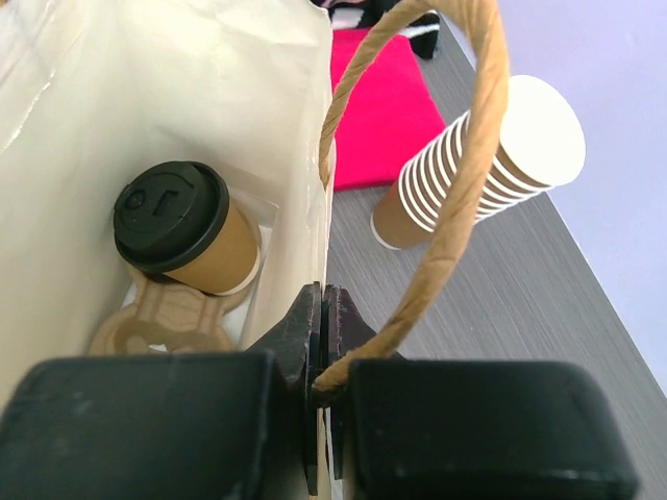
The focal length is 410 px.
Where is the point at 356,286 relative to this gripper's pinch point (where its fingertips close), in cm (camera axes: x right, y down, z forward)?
(2.7, 2.3, 30.4)

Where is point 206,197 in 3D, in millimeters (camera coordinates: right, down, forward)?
(-84, -34, 268)

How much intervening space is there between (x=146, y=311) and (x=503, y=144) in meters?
0.292

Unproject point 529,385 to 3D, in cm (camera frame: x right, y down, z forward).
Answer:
(1.6, 1.1, 3.4)

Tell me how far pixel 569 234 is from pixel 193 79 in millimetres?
600

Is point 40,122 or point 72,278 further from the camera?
point 72,278

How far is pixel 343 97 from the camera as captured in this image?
118 millimetres

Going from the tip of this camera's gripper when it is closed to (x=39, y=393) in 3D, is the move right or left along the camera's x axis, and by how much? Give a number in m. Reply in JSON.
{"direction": "left", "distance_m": 0.021}

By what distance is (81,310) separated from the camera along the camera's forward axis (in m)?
0.275

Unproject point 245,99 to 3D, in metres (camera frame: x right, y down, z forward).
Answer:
(-0.053, -0.088, 0.238)

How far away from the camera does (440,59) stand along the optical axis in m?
0.639

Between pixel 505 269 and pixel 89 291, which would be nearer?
pixel 89 291

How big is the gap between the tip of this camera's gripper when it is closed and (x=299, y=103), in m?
0.123

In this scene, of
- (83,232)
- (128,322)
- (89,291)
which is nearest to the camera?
(83,232)

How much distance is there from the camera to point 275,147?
0.266 meters

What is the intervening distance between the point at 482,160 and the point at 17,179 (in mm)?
211

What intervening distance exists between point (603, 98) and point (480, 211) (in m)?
0.331

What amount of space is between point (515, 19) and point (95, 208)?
24.10 inches

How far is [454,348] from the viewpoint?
477mm

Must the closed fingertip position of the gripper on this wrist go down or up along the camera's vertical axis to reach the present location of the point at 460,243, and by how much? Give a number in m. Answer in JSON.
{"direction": "up", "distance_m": 0.019}

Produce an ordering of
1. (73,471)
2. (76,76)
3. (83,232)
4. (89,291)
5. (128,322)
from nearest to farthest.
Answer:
(73,471)
(76,76)
(83,232)
(89,291)
(128,322)

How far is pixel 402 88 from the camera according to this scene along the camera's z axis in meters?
0.545

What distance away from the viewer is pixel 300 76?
0.208 metres

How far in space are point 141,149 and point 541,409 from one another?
0.999 ft

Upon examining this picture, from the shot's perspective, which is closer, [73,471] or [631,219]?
[73,471]

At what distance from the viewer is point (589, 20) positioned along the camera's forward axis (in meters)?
0.513

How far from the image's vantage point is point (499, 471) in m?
0.030
